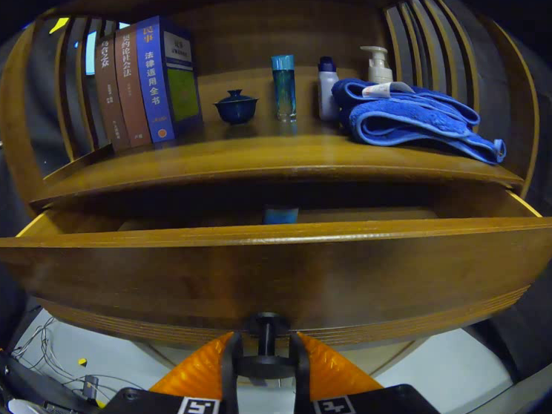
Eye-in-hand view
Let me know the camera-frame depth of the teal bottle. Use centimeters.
38.0 centimetres

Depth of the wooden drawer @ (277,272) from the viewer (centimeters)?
10.2 centimetres

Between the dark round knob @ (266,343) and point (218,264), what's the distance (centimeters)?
5.2 centimetres

